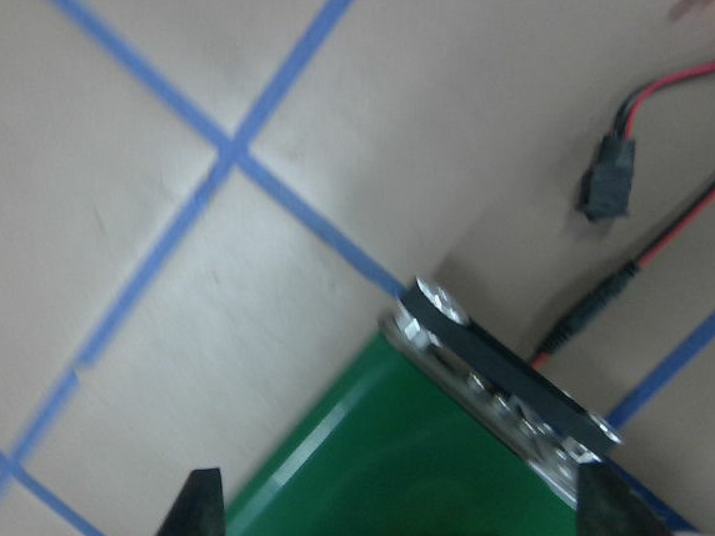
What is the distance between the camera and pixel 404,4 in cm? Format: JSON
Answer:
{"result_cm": 27.5}
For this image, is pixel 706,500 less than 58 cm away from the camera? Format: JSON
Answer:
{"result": true}
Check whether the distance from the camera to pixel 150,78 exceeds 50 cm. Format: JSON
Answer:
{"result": false}
